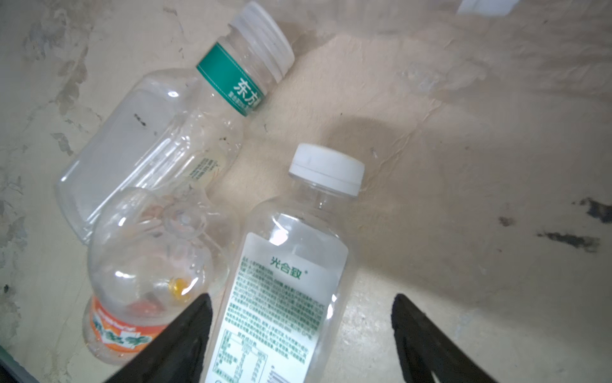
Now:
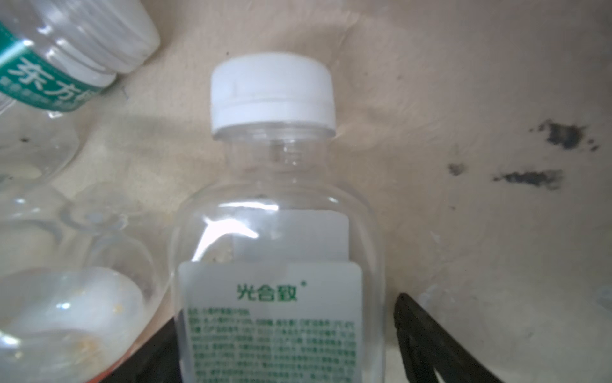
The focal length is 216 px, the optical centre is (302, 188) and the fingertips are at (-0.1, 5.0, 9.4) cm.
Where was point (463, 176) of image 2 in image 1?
[511, 228]
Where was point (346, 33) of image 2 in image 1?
[430, 112]
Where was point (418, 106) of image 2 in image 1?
[480, 170]
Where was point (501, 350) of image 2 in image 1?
[533, 378]
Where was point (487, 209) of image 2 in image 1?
[529, 257]
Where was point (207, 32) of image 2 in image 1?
[329, 99]
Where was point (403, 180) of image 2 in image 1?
[460, 222]
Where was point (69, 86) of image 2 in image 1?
[254, 94]
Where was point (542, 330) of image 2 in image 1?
[573, 369]
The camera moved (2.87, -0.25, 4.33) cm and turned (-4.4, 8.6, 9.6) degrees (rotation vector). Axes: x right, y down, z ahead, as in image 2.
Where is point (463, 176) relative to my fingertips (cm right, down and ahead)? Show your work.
In image 1: (511, 228)
Lens distortion: small
Without the rotation = (511, 228) rotated by (4.4, -8.6, -9.6) degrees = (457, 179)
Parallax in x = 457 - 463 = -6 px, too small to triangulate
Depth: about 8.8 cm
Right of the camera = (x - centre x) * depth / focal length = (463 - 302) * 8.8 / 216 = 6.6 cm
Down from the camera = (y - centre y) * depth / focal length = (176 - 188) * 8.8 / 216 = -0.5 cm
From the fingertips = (right, down, depth) - fingertips = (6.6, -0.5, 8.8) - (-0.1, 5.0, 9.4) = (6.7, -5.5, -0.6) cm
Between the fingers? no
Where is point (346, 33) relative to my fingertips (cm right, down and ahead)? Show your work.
In image 1: (430, 112)
Lens distortion: small
Without the rotation = (430, 112) rotated by (4.4, -8.6, -9.6) degrees = (378, 82)
Parallax in y = 82 - 33 = 49 px
Pixels from centre = 82 - 188 = -106 px
Depth = (focal length * move down - pixels from centre * move ahead) / parallax = (216 * (-0.25) - (-106) * 4.33) / 49 = (-54 - (-458.98)) / 49 = 404.98 / 49 = 8.3 cm
Right of the camera: about 1.7 cm
Down from the camera: about -5.6 cm
From the fingertips = (right, down, depth) - fingertips = (1.7, -5.6, 8.3) - (-0.1, 5.0, 9.4) = (1.8, -10.6, -1.1) cm
Between the fingers? no
